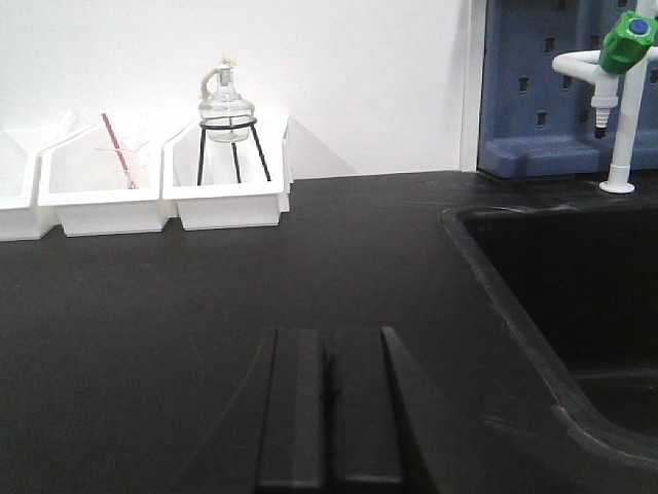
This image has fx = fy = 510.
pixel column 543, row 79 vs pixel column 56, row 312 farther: pixel column 543, row 79
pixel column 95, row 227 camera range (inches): 26.8
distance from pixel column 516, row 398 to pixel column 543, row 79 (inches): 24.0
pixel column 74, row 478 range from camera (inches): 12.9
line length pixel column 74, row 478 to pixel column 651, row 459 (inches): 14.2
